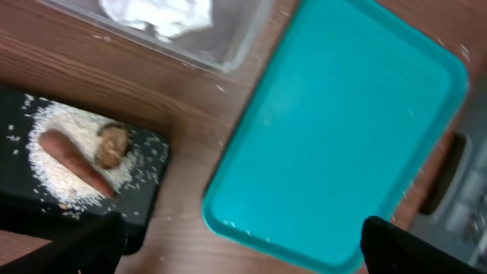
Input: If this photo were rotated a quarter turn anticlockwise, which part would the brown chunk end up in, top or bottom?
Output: bottom
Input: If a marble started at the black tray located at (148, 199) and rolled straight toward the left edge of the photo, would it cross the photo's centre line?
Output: no
